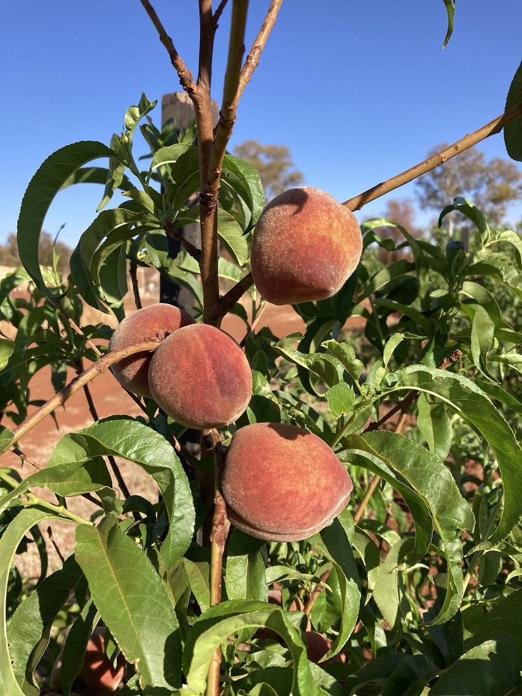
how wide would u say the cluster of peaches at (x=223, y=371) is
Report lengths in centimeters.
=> About 13.0 cm across.
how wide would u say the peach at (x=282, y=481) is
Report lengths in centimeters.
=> About 6.9 cm across.
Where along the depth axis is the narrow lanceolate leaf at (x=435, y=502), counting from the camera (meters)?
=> The camera is 0.335 m from the narrow lanceolate leaf at (x=435, y=502).
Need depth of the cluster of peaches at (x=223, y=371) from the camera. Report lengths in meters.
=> Depth: 0.348 m.
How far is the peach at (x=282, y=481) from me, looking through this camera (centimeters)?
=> Maybe 34.1 cm.
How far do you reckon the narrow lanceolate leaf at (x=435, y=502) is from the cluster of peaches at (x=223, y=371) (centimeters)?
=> Best guess: 13.2 cm.
